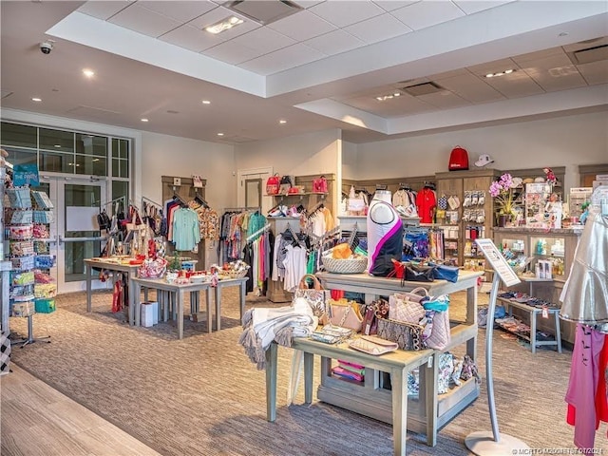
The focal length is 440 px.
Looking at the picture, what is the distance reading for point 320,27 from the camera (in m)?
4.77

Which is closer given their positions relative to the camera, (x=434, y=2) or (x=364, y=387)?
(x=364, y=387)

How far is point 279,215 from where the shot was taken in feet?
25.8

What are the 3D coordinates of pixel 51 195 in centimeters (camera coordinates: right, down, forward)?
(-457, -59, 805)

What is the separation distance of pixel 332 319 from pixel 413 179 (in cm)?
709

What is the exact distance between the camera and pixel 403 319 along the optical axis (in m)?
2.74

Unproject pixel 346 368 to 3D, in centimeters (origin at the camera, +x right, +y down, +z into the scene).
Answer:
(31, 104, 330)

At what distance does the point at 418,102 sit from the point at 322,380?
5915 millimetres

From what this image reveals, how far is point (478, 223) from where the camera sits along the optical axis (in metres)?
8.54

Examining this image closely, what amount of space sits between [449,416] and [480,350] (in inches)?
77.8

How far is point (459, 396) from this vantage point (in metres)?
3.24

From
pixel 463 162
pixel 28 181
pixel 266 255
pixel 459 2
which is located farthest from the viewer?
pixel 463 162

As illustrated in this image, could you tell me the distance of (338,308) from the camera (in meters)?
3.14

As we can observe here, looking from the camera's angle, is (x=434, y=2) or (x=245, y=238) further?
(x=245, y=238)

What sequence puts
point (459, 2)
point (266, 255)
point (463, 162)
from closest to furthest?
point (459, 2) < point (266, 255) < point (463, 162)

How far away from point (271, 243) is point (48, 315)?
344cm

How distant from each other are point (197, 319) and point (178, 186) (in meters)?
4.48

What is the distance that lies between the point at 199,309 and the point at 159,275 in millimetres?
1217

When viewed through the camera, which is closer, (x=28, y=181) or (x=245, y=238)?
(x=28, y=181)

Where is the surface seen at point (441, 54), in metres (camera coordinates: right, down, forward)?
(1.47, -1.86, 4.77)

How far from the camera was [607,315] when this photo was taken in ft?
7.02

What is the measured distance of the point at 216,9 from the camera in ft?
14.3

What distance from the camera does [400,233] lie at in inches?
122
